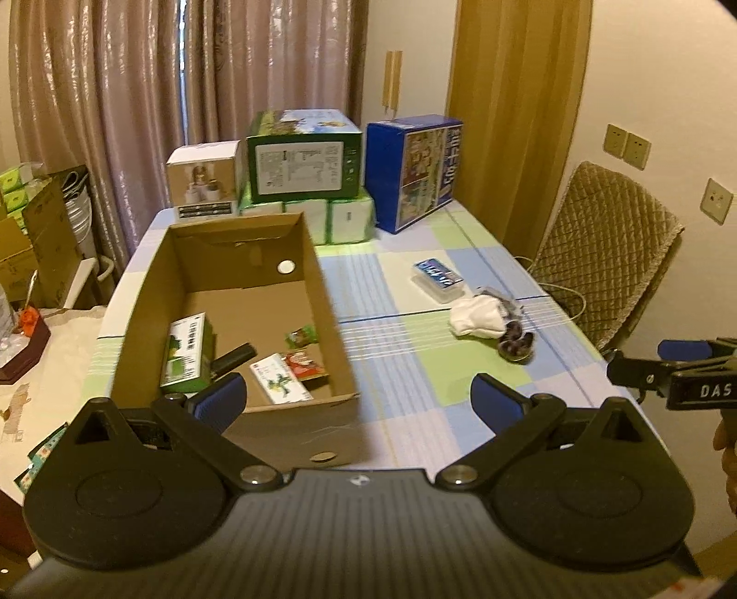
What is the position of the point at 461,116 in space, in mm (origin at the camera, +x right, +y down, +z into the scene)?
(270, -465, 802)

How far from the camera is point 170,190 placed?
0.563 meters

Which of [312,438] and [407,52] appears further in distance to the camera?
[407,52]

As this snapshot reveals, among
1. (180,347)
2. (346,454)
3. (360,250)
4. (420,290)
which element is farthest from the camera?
(360,250)

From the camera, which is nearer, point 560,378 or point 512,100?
point 560,378

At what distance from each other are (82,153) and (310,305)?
5.121 feet

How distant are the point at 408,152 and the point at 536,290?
0.367 metres

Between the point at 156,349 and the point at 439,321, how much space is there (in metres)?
0.406

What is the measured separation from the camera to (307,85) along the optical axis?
137.6 cm

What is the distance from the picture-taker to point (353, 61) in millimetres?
1330

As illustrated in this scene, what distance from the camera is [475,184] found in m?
0.945

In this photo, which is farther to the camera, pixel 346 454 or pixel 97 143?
pixel 97 143

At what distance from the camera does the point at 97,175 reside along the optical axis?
121.3cm

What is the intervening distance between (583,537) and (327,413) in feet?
0.775

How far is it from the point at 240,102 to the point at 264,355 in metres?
1.344

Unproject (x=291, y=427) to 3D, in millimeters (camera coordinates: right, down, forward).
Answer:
(-54, 108, 258)

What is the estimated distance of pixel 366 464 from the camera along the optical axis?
1.101ft

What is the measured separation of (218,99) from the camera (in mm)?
1279

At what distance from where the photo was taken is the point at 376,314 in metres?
0.531

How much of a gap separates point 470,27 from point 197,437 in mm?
963

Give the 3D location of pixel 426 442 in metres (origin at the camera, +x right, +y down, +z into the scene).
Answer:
(0.076, 0.171, 0.359)

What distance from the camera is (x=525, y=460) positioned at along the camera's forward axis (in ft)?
0.196

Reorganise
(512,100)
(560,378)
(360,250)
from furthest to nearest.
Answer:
1. (512,100)
2. (360,250)
3. (560,378)
